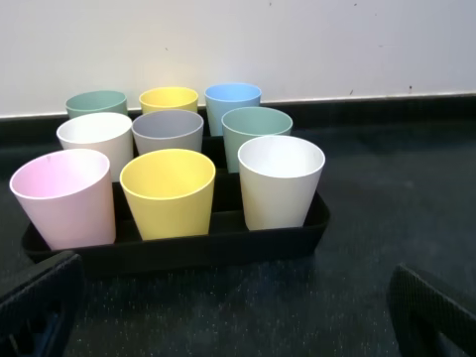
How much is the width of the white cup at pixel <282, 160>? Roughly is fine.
6 centimetres.
